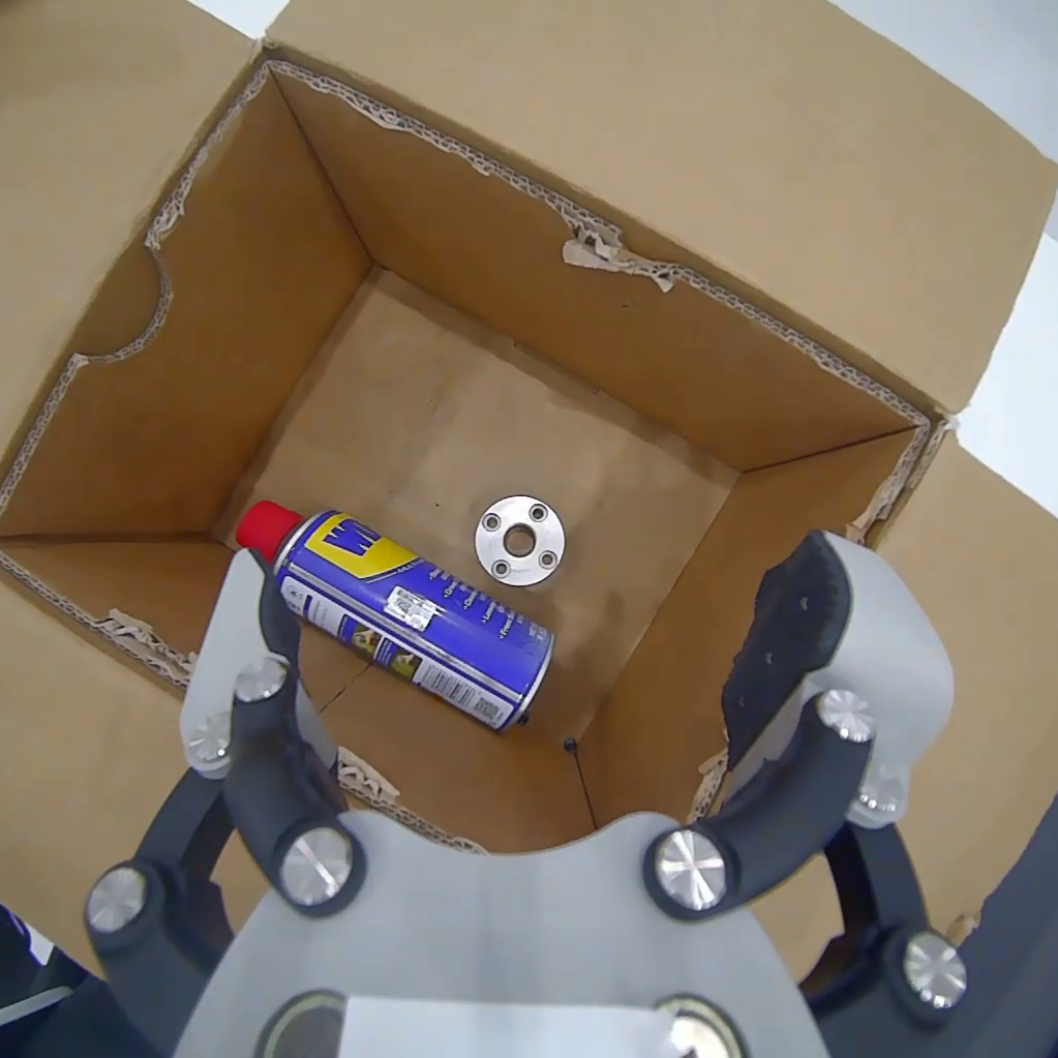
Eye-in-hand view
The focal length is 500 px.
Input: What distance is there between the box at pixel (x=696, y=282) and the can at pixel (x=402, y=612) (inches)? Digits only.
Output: 8.2
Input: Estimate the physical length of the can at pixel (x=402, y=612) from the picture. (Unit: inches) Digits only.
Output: 7.8
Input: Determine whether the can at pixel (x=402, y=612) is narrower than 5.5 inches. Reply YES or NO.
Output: YES.
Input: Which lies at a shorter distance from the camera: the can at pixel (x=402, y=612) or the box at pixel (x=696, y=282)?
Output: box
